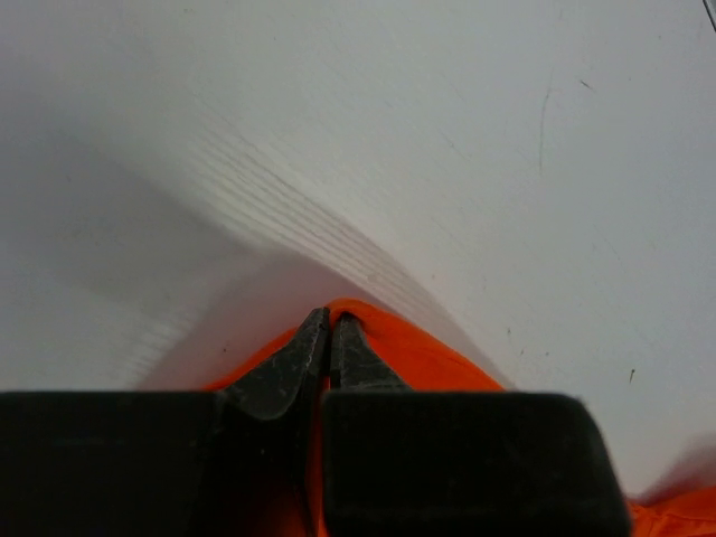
(1) The spot at (425,350) and the spot at (82,261): distance?
[A] 13.5 centimeters
[B] 7.3 centimeters
Solution: [A]
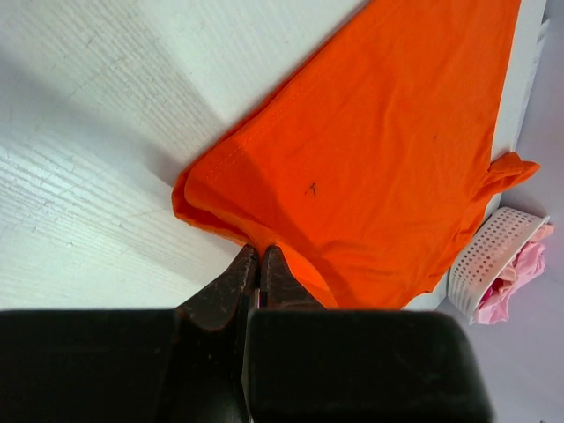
(2) The spot at (158,220) and the spot at (512,337): distance?
[A] 103.3 centimeters
[B] 195.3 centimeters
Solution: [A]
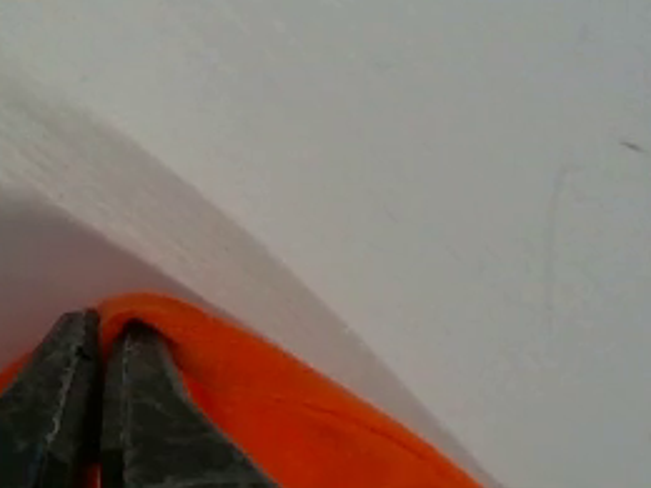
(3) The spot at (324,396) and the spot at (88,441): distance?
[A] 13.4 centimeters
[B] 7.8 centimeters
Solution: [B]
